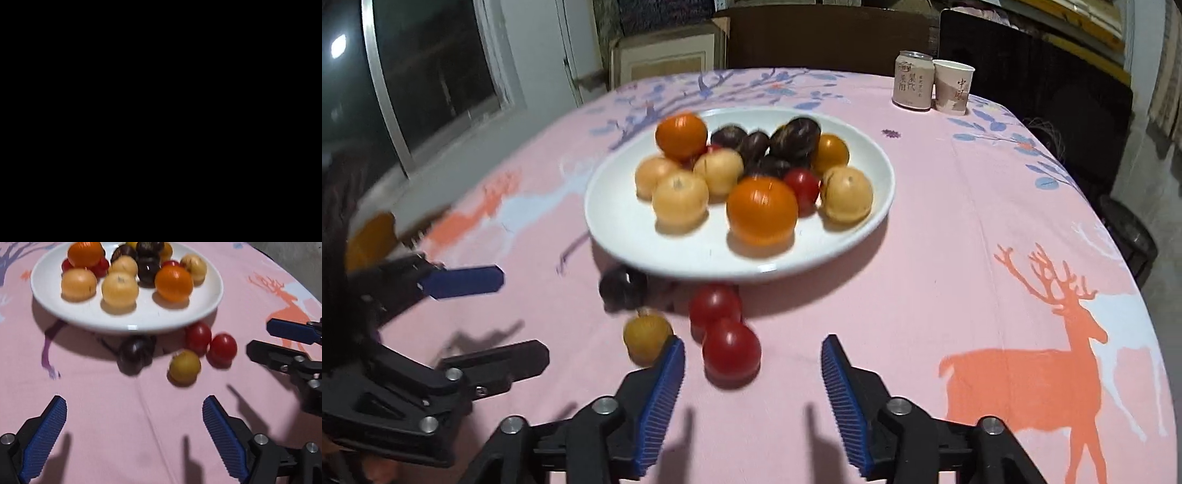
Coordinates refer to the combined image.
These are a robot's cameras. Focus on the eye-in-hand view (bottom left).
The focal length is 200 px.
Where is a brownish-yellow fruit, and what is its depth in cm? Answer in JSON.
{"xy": [184, 367], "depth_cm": 16.6}
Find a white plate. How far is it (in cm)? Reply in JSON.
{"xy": [56, 295], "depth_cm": 23.1}
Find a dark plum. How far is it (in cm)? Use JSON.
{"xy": [135, 353], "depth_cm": 17.1}
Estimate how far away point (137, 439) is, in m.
0.143
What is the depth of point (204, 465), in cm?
12.8
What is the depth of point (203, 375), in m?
0.183
